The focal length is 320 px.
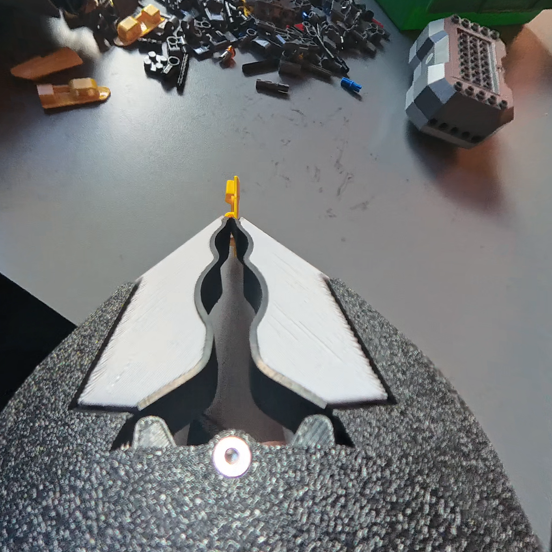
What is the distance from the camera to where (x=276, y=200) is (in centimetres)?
18.7

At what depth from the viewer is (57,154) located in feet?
0.500

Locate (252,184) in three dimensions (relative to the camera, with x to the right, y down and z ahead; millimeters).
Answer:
(-16, -55, 185)

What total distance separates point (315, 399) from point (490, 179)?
0.835ft

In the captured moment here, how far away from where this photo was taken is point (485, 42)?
0.244m

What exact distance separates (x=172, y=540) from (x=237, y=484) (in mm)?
12

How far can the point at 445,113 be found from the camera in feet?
0.712

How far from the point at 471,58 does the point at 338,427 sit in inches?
10.71

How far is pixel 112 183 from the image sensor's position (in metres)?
0.157

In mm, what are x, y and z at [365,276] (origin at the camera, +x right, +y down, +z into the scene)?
(48, -1, 188)

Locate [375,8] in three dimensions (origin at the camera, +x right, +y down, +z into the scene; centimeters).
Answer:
(9.1, -25.2, 29.6)

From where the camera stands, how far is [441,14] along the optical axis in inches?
11.48

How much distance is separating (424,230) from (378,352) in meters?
0.158

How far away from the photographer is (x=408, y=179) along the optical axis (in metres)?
0.226

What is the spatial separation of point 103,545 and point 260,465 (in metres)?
0.024

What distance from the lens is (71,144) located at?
0.157m

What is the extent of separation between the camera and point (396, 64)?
0.896ft
